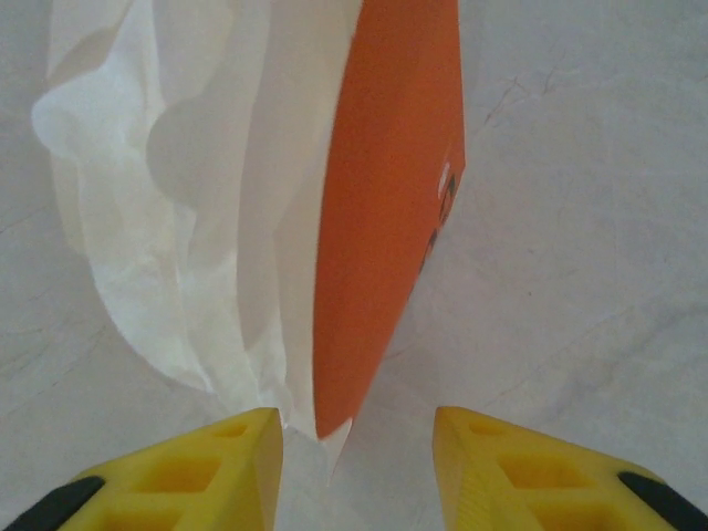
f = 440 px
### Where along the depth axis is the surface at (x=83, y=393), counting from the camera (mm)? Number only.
179

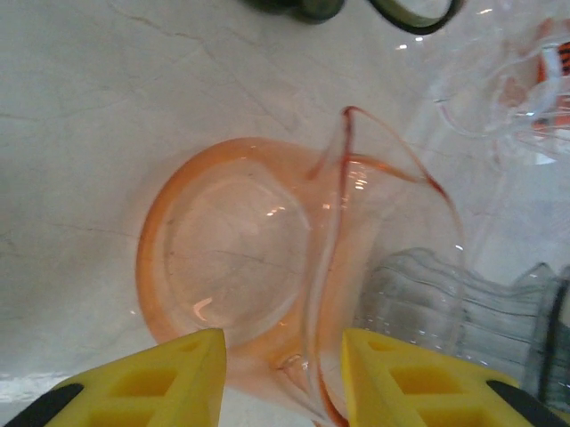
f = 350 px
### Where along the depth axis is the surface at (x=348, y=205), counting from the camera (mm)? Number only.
220

